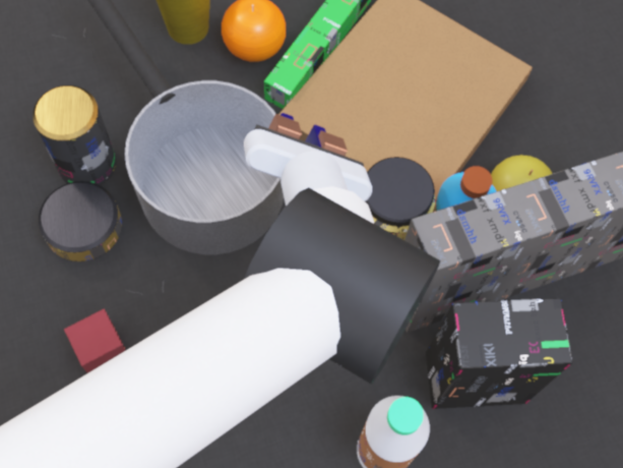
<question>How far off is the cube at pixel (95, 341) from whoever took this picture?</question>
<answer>Depth: 90.4 centimetres.</answer>
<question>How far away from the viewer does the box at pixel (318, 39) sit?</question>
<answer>I'd estimate 106.2 centimetres.</answer>
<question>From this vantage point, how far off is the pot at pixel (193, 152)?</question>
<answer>About 103.8 centimetres from the camera.</answer>
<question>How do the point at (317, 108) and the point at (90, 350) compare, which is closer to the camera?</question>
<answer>Looks like the point at (90, 350).</answer>
